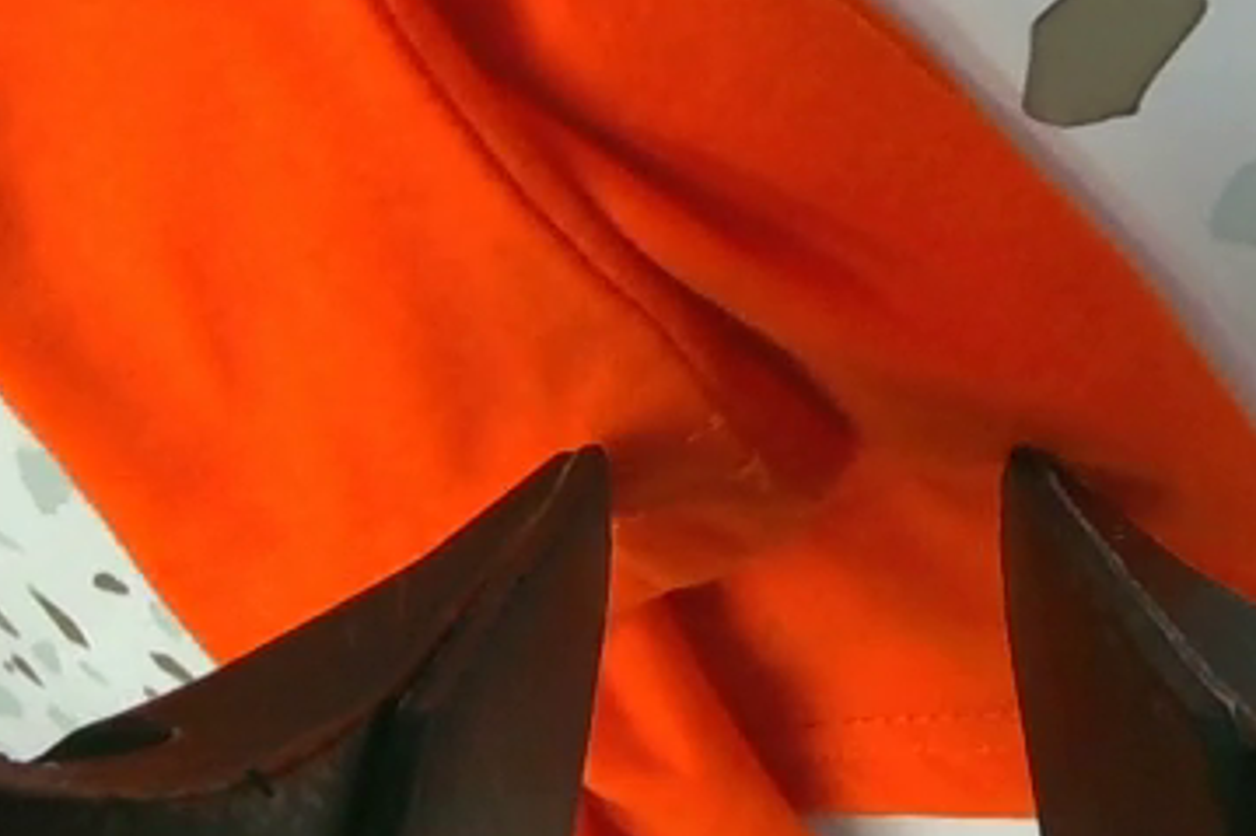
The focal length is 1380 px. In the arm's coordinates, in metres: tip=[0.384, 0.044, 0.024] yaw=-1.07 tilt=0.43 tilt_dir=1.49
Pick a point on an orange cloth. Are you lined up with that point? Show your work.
Orange cloth: pixel (334, 92)
Going straight down, the gripper lands at: (805, 475)
Gap right in the image ≈ -0.048 m
Gap up in the image ≈ 0.039 m
Image right, in the arm's axes = (cos(yaw), sin(yaw)) = (cos(-1.07), sin(-1.07)) = (0.480, -0.877)
Image up, in the arm's axes = (-sin(yaw), cos(yaw)) = (0.877, 0.480)
Move = gap right * image right + gap up * image up = -0.048 * (0.480, -0.877) + 0.039 * (0.877, 0.480) = (0.011, 0.061) m
Goal = tip + move = (0.384, 0.044) + (0.011, 0.061) = (0.395, 0.105) m
Distance to move = sqrt(0.011^2 + 0.061^2) = 0.062 m
Lined up (within 0.02 m)? 0.062 >= 0.02, so no
